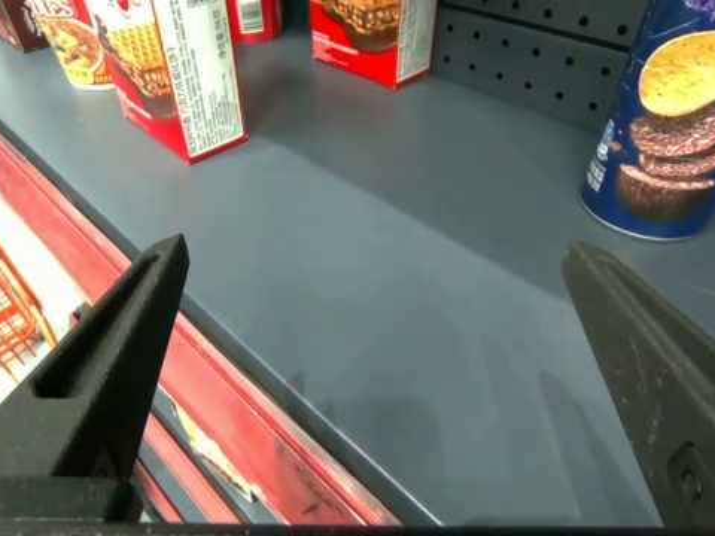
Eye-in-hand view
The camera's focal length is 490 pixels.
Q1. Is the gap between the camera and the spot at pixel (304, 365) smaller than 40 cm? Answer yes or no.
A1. Yes.

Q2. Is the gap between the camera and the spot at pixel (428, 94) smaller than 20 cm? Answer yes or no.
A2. No.

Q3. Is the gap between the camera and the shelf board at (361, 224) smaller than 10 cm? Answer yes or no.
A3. No.

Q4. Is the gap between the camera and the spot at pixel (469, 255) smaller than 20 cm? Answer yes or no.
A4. No.

